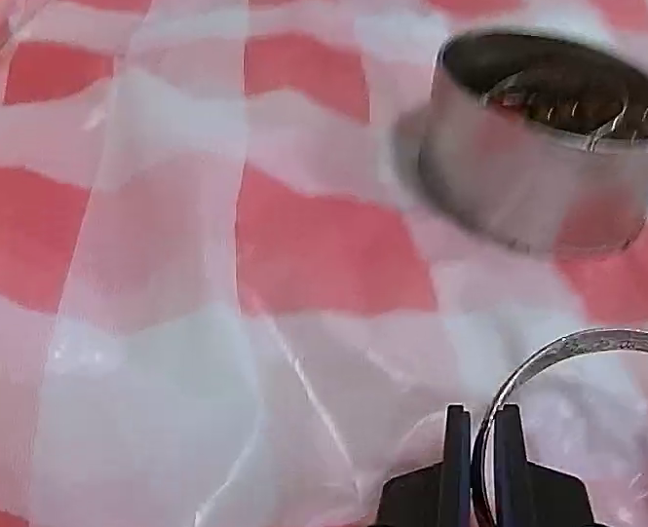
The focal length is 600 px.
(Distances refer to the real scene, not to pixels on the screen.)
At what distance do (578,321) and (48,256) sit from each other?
0.527 feet

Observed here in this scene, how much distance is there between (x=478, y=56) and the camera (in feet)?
0.778

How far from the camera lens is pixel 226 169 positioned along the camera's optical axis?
17.9 centimetres

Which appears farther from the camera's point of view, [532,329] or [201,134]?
[201,134]

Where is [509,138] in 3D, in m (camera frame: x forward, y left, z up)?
(0.184, -0.058, 0.041)

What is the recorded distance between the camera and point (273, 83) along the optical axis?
0.232 metres

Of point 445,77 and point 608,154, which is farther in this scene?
point 445,77

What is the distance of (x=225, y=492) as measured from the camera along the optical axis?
123mm

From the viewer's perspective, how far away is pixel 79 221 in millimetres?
171

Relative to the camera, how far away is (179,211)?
0.167m

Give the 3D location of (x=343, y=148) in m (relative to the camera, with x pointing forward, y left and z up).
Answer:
(0.219, -0.006, 0.042)

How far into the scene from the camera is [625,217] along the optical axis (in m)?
0.198

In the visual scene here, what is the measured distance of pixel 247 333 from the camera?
14.4 centimetres

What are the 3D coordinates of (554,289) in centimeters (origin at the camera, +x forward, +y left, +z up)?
(18.9, -7.6, -0.9)

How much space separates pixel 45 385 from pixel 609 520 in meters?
0.142

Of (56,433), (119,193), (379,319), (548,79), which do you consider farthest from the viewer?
(548,79)

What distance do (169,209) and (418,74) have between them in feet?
0.515

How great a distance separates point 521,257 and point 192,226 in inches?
4.39

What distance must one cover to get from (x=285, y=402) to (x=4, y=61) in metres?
0.211

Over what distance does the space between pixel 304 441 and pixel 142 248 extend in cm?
6.9

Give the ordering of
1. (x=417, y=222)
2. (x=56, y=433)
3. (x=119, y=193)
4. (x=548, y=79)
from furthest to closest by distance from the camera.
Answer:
(x=548, y=79) > (x=417, y=222) > (x=119, y=193) > (x=56, y=433)

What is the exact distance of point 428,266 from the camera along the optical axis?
0.571ft

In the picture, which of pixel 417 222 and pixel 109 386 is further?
pixel 417 222
